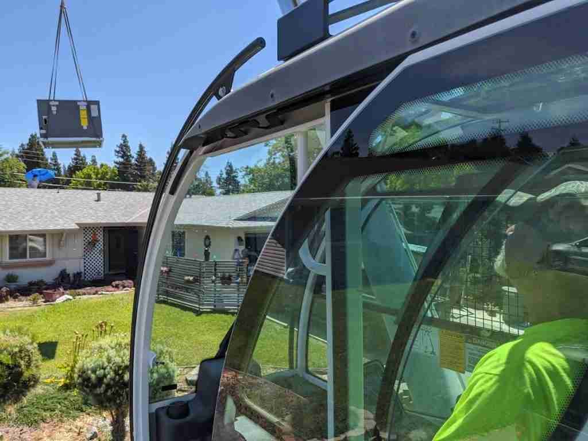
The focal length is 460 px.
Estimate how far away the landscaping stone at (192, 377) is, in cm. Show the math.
Endpoints: (196, 366), (192, 386)
Physical size ~ 13.5 cm
Size in the image = sqrt((196 - 192)**2 + (386 - 366)**2) = 20 px
Distance from the camera = focal length * physical size / size in the image = 460 * 13.5 / 20 = 310.5 cm
